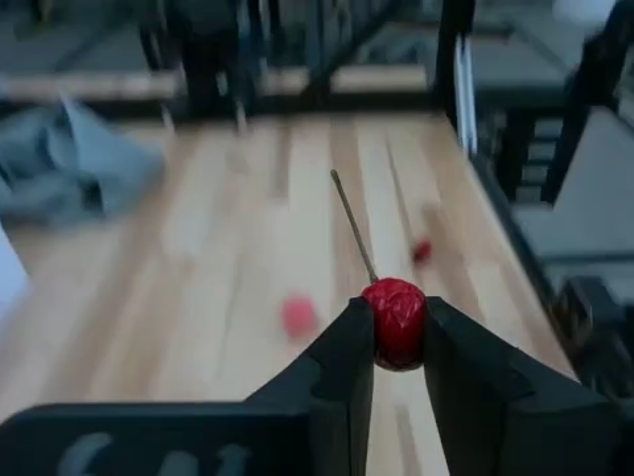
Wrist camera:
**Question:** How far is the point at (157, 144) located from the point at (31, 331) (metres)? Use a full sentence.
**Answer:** Measured in 3D, the distance from the point at (157, 144) to the point at (31, 331) is 0.318m.

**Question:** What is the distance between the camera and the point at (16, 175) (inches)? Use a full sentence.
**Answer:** Looking through the camera, the point at (16, 175) is about 19.5in away.

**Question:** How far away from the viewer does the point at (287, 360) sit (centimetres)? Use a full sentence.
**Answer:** From the lens, the point at (287, 360) is about 33.6cm away.

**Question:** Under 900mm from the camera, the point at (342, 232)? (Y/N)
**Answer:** Y.

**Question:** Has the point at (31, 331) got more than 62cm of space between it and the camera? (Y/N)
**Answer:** N.

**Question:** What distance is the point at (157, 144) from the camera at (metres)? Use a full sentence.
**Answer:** In this image, the depth of the point at (157, 144) is roughly 0.615m.

